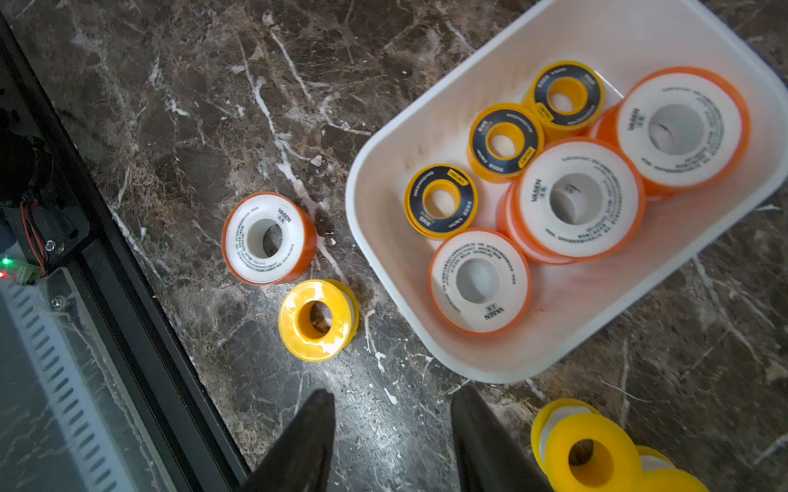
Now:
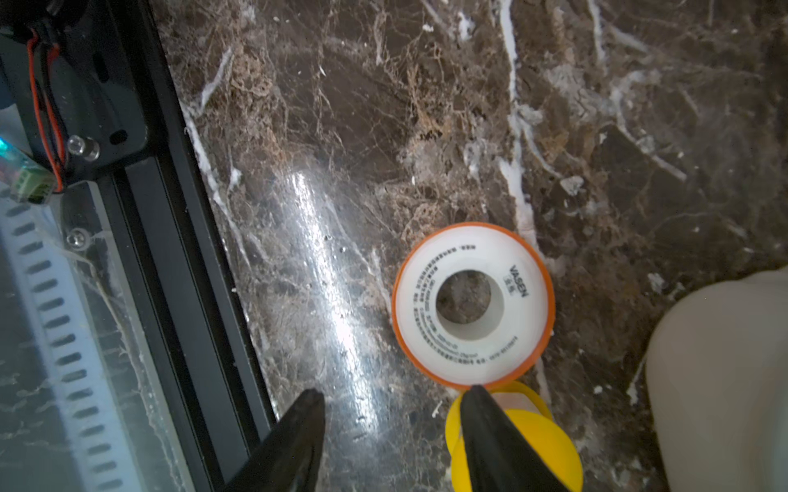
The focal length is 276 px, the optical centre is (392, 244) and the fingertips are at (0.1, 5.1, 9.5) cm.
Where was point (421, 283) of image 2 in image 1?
[237, 238]
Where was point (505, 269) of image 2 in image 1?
[276, 212]
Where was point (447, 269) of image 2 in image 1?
[249, 225]
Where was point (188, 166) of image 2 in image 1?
[117, 237]
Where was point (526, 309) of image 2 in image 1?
[293, 227]
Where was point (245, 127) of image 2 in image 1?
[144, 203]
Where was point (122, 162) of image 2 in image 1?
[78, 248]
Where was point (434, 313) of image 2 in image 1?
[248, 251]
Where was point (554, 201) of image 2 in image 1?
[311, 173]
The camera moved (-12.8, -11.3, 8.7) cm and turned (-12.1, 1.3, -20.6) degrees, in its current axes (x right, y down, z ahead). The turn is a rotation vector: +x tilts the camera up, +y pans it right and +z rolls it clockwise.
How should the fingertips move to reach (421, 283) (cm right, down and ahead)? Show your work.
Same point in image 1: (237, 238)
Lens distortion: small
Without the rotation = (237, 238) rotated by (12.1, -1.3, 20.6) degrees = (244, 120)
Disparity in x = 244 - 421 = -177 px
Pixels from centre = 244 - 392 = -148 px
Depth = (focal length × move right - pixels from centre × move ahead) / disparity = (276 × (-12.8) - (-148) × 8.7) / (-177) = (-3532.8 - (-1287.6)) / (-177) = -2245.2 / (-177) = 12.7 cm
Right of the camera = (x - centre x) × depth / focal length = (421 - 392) × 12.7 / 276 = 1.3 cm
Down from the camera = (y - centre y) × depth / focal length = (283 - 244) × 12.7 / 276 = 1.8 cm
Offset = (right, down, depth) - fingertips = (1.3, 1.8, 12.7) - (0.1, 5.1, 9.5) = (1.2, -3.3, 3.2) cm
Is that point where the fingertips would close? no
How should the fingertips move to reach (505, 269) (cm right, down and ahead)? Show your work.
Same point in image 1: (276, 212)
Lens distortion: small
Without the rotation = (276, 212) rotated by (12.1, -1.3, 20.6) degrees = (292, 107)
Disparity in x = 292 - 505 = -213 px
Pixels from centre = 292 - 392 = -100 px
Depth = (focal length × move right - pixels from centre × move ahead) / disparity = (276 × (-12.8) - (-100) × 8.7) / (-213) = (-3532.8 - (-870)) / (-213) = -2662.8 / (-213) = 12.5 cm
Right of the camera = (x - centre x) × depth / focal length = (505 - 392) × 12.5 / 276 = 5.1 cm
Down from the camera = (y - centre y) × depth / focal length = (269 - 244) × 12.5 / 276 = 1.1 cm
Offset = (right, down, depth) - fingertips = (5.1, 1.1, 12.5) - (0.1, 5.1, 9.5) = (5.0, -4.0, 3.0) cm
Is that point where the fingertips would close? no
